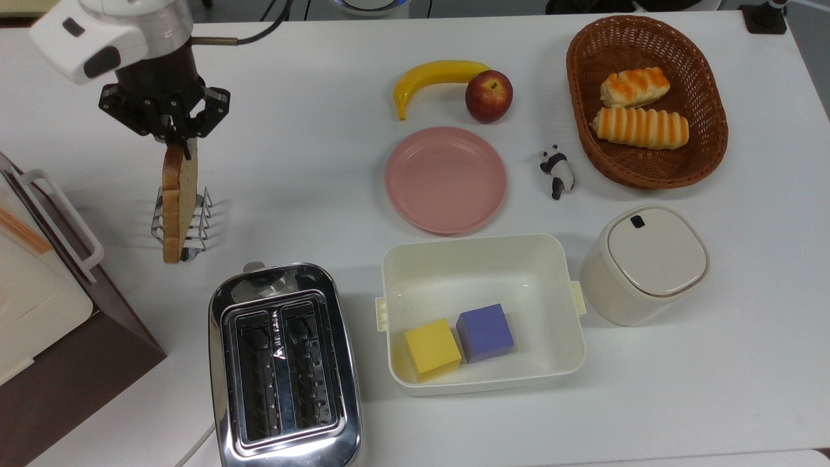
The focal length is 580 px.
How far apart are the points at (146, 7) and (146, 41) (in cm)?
3.3
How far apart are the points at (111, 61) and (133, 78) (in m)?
0.050
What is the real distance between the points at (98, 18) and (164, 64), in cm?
6.6
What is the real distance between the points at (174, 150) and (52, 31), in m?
0.206
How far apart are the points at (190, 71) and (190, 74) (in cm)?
0.4
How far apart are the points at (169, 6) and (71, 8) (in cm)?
8.0
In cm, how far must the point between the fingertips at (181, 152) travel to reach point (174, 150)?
1.8
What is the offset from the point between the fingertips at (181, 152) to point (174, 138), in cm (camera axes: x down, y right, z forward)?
-1.3, -0.2, -1.8
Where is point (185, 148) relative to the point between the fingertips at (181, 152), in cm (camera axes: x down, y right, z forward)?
-0.1, 1.3, -2.2
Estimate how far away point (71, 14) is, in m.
0.479
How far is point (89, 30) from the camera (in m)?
0.471
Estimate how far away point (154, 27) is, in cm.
48.7
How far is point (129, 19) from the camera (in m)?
0.472
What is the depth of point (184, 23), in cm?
51.2
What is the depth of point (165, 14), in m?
0.485
